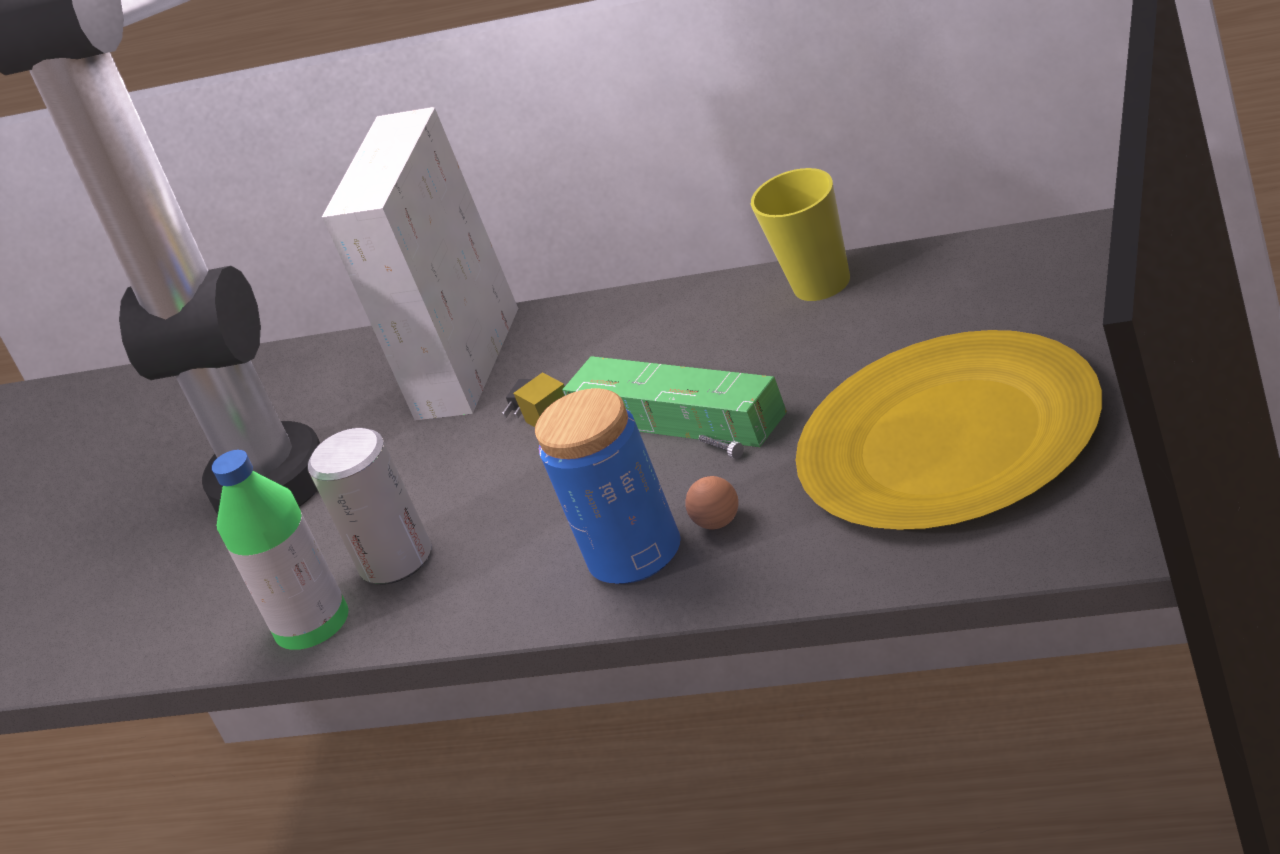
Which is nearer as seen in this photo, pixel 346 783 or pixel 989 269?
pixel 989 269

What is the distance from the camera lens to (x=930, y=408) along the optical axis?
222.8cm

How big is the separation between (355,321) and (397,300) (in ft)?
1.779

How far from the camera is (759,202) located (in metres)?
2.398

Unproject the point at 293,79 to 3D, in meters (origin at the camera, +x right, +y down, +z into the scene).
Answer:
(-0.348, -0.349, 2.731)

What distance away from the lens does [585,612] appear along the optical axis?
85.19 inches

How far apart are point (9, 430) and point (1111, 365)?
111.3cm

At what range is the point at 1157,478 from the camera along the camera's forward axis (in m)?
1.912

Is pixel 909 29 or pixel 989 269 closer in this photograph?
pixel 989 269

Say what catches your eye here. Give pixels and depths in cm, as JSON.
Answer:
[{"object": "bottle", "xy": [277, 555], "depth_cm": 218.9}, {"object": "jar", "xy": [607, 486], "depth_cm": 211.3}]

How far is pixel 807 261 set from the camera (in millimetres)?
2383

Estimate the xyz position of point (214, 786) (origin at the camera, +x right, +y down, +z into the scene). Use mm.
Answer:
(-518, 438, 3315)

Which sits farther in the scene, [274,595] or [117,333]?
[117,333]

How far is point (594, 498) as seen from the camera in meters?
2.118

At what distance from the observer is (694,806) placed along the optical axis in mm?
3020

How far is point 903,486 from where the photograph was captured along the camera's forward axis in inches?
84.92

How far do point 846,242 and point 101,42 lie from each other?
2.801 ft

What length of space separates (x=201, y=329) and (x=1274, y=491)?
0.969m
